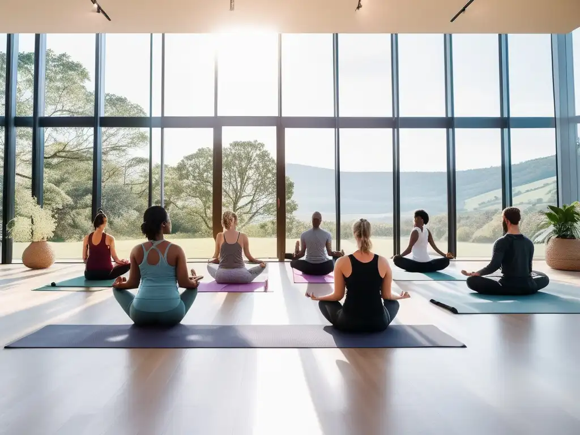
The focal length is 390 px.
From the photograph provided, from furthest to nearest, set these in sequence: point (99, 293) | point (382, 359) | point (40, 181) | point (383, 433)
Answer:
point (40, 181) → point (99, 293) → point (382, 359) → point (383, 433)

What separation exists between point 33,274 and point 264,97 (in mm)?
5126

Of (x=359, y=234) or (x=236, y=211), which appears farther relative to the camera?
(x=236, y=211)

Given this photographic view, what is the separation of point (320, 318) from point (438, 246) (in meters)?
5.34

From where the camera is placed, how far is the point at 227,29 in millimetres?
5262

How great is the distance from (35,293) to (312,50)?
6440 mm

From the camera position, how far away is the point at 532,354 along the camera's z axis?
250cm

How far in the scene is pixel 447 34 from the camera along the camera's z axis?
793 centimetres

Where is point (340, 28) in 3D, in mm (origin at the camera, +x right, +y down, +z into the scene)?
(681, -2537, 5238)

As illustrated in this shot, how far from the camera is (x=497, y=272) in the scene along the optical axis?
588cm

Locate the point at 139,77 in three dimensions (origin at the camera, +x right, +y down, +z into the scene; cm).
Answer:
(-300, -279, 775)

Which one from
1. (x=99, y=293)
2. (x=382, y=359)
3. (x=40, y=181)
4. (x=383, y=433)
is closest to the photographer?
(x=383, y=433)

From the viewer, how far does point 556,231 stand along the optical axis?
6512 millimetres

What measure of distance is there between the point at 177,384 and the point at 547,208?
7641mm

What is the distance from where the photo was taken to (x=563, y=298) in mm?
4168

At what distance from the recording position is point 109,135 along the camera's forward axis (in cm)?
769

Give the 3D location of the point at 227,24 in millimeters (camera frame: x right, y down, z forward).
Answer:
(-812, -2532, 5105)

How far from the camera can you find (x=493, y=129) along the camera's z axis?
25.8 feet

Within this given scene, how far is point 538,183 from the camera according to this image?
7863 mm

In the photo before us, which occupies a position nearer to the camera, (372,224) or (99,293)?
(99,293)

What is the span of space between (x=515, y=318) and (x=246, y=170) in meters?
5.61

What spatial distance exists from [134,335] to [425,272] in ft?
14.8

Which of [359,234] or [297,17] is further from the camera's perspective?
[297,17]
